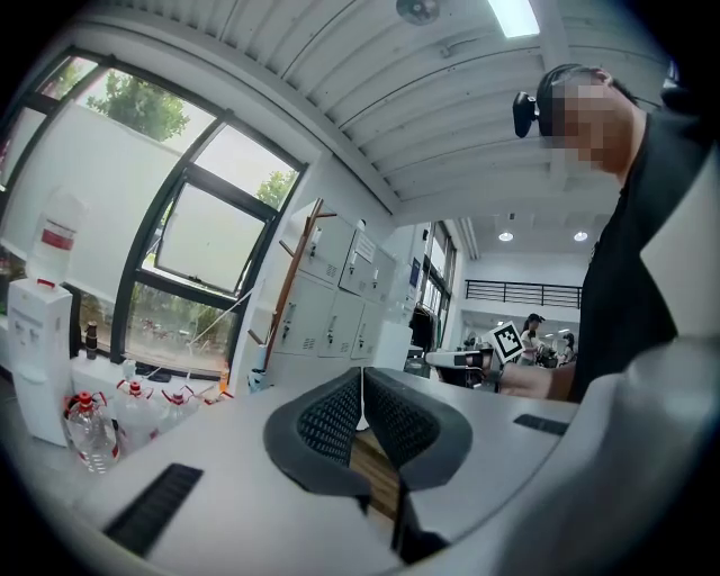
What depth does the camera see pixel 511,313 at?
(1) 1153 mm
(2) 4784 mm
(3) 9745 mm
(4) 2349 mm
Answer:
(2)
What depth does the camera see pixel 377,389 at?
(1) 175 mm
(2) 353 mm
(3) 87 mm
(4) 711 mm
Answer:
(3)
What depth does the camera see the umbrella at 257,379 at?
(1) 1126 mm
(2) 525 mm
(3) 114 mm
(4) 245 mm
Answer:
(2)
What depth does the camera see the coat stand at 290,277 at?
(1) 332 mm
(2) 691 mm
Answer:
(2)
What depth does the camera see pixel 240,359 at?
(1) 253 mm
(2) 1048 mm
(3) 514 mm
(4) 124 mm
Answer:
(2)
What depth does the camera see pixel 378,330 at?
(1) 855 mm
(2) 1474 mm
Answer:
(2)
